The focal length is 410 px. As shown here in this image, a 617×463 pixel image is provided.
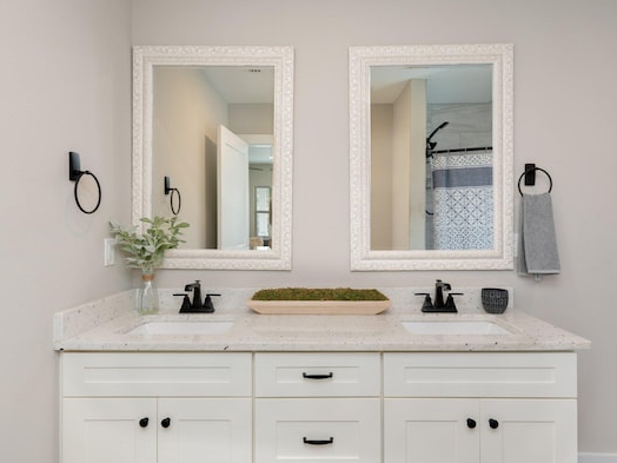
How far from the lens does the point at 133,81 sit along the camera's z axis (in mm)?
2032

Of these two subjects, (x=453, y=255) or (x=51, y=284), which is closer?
(x=51, y=284)

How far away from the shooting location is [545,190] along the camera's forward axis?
200 centimetres

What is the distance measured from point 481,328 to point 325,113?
1.23 meters

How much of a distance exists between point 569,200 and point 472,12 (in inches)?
40.7

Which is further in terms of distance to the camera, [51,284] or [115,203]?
[115,203]

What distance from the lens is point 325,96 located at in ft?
6.64

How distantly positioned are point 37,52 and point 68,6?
299 millimetres

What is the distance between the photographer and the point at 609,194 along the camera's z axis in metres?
1.99

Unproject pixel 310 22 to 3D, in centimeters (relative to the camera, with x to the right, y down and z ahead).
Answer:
(1, -103, 202)

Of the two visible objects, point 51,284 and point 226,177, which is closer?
point 51,284

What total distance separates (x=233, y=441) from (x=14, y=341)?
774mm

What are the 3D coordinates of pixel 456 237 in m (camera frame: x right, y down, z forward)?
(0.73, 0.03, 2.02)

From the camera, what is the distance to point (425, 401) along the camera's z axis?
1.45 metres

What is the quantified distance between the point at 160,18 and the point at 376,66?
110cm

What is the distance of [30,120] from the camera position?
133 centimetres

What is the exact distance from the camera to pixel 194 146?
2.05m

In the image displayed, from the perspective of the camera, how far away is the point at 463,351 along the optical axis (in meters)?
1.46

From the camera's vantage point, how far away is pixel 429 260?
2.01 meters

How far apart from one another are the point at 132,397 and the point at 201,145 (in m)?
1.17

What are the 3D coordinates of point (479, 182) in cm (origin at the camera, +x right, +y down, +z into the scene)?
(84, -24, 201)
